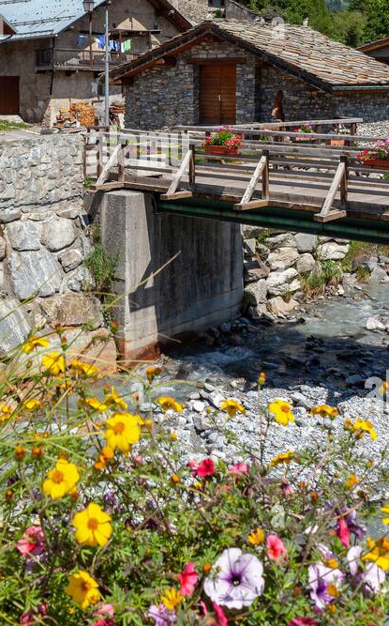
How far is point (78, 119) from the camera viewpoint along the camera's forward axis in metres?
33.0

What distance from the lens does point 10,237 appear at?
662 inches

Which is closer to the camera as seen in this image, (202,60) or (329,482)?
(329,482)

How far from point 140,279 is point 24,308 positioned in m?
2.63

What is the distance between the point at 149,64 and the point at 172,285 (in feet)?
40.5

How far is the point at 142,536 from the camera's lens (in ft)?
10.8

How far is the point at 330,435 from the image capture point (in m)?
3.80

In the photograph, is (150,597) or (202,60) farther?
(202,60)

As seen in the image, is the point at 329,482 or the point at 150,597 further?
the point at 329,482

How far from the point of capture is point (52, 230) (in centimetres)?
1747

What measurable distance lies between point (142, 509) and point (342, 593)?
85 centimetres

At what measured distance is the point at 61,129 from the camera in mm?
20423

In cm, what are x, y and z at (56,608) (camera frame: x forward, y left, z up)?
(307, 50, -105)

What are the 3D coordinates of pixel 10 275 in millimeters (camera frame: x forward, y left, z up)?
(16670, 3814, 774)

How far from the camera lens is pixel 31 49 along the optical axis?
34.4 meters

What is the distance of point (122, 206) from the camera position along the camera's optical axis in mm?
17592

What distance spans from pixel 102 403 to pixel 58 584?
774 mm

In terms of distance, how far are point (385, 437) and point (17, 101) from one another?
27.0 metres

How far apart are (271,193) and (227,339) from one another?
4.52 m

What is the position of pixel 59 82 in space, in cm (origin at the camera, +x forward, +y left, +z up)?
(3490, 601, 1026)

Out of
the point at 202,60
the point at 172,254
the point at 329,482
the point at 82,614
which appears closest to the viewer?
the point at 82,614

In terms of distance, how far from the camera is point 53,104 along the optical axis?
3503 cm

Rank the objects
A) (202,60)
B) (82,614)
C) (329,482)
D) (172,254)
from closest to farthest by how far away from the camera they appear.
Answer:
(82,614) → (329,482) → (172,254) → (202,60)
